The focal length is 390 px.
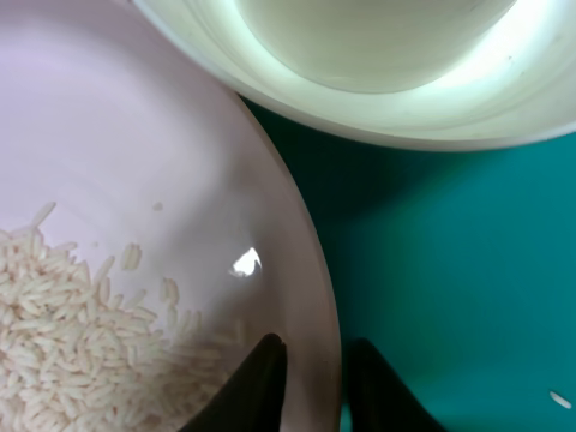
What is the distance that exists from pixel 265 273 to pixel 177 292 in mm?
23

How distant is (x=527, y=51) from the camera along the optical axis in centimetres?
9.6

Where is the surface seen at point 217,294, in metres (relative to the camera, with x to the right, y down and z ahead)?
(-0.018, 0.020, 0.102)

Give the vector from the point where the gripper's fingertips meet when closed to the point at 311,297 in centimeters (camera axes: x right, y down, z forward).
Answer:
(0.0, -1.3, 0.4)

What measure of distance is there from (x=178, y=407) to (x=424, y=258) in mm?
75

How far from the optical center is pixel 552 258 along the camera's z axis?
0.10 metres

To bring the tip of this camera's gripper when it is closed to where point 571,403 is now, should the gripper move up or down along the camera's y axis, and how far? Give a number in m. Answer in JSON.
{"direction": "down", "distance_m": 0.018}

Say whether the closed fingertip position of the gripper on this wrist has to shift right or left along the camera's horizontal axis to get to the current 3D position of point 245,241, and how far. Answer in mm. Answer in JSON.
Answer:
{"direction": "left", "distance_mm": 17}

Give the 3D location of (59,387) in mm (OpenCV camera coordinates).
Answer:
(-56, 42, 100)

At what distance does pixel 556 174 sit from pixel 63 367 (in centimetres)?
13.7

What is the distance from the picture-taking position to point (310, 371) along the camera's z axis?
99 millimetres

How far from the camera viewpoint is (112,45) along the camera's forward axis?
9.9 cm

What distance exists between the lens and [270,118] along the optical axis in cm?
10.6

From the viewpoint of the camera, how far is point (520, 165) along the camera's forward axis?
10.1 centimetres

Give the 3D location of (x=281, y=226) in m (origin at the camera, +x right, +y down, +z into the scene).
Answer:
(-0.001, 0.003, 0.100)

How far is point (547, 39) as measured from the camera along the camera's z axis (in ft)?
0.30

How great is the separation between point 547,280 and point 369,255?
50 millimetres

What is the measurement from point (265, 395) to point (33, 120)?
8.8 cm

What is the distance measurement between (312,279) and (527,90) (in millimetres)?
68

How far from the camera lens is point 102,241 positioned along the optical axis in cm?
10.3

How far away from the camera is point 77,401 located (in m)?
0.10

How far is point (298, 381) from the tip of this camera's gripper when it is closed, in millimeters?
10
